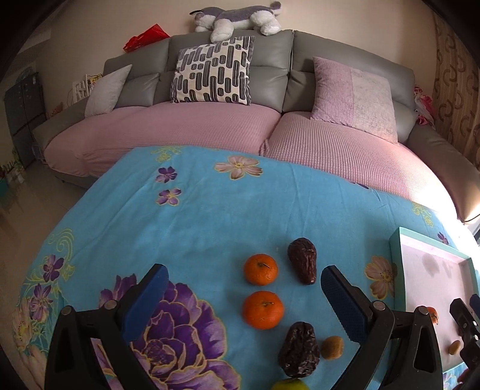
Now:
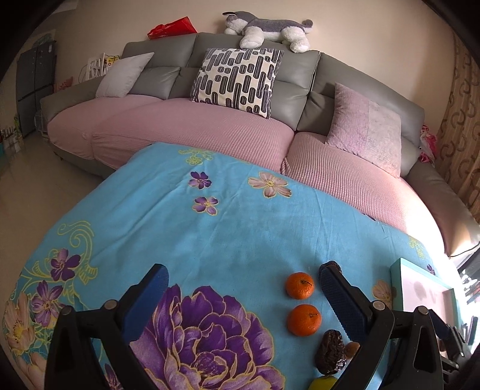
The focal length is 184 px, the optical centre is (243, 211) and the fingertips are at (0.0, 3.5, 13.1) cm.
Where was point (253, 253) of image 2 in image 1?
[212, 238]
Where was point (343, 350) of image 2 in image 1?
[314, 349]
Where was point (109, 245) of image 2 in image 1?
[85, 245]
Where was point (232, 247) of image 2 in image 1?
[190, 233]
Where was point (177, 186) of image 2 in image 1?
[145, 183]
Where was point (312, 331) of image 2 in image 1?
[270, 324]
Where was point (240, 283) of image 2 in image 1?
[195, 269]
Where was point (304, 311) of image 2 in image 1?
[257, 299]
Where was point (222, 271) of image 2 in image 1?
[177, 259]
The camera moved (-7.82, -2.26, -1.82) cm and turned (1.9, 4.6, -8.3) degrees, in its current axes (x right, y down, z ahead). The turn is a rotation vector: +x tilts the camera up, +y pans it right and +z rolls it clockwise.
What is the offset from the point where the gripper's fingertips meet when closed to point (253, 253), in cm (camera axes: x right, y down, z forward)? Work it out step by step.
Same point in image 1: (212, 238)
Lens distortion: small
Corrected for the turn = (212, 238) rotated by (-1.9, -4.6, 8.3) degrees = (192, 239)
Disparity in x = 192 - 253 = -61 px
Pixels from centre = 192 - 243 = -51 px
Depth = (focal length * move right - pixels from centre * move ahead) / disparity = (184 * (-7.82) - (-51) * (-1.82)) / (-61) = (-1438.88 - 92.82) / (-61) = -1531.7 / (-61) = 25.1 cm
Right of the camera: about 1.5 cm
Down from the camera: about 5.8 cm
Offset = (right, down, depth) - fingertips = (1.5, 5.8, 25.1) - (0.0, 3.5, 13.1) = (1.5, 2.3, 12.0) cm
Would the fingertips close on that exact spot? no
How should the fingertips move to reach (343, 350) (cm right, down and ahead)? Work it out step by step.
Same point in image 1: (314, 349)
Lens distortion: too large to triangulate
Depth: about 13.9 cm
Right of the camera: about 11.3 cm
Down from the camera: about 15.6 cm
Offset = (right, down, depth) - fingertips = (11.3, 15.6, 13.9) - (0.0, 3.5, 13.1) = (11.3, 12.1, 0.8) cm
Would the fingertips close on that exact spot? no
